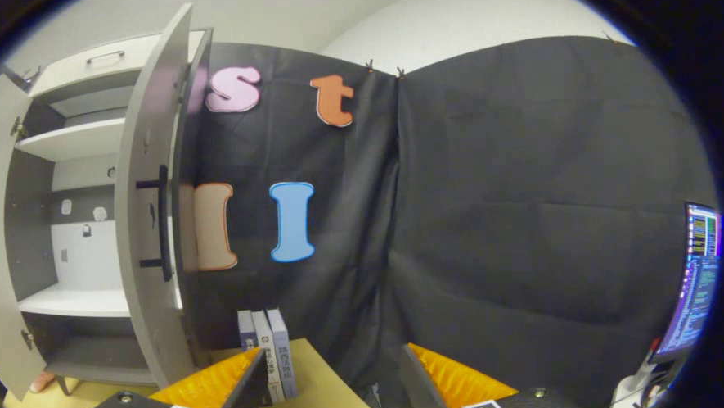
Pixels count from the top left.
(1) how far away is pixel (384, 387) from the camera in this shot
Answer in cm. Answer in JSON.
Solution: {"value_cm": 102.0}
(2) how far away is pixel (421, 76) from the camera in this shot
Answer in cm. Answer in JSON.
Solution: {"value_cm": 108.1}
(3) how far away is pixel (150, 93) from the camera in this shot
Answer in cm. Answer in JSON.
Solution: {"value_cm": 21.5}
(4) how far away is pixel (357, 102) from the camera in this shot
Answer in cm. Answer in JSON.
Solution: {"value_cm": 107.2}
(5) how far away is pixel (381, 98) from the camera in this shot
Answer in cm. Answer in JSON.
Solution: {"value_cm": 113.5}
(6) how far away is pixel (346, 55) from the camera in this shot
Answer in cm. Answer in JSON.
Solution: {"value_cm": 201.2}
